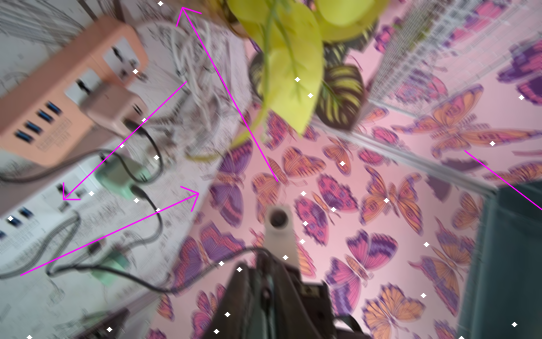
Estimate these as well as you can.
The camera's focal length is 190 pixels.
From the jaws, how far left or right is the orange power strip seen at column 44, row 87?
Left by 194 mm
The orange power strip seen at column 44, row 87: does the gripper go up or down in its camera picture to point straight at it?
Up
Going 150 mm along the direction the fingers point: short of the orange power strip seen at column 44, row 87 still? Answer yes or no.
No
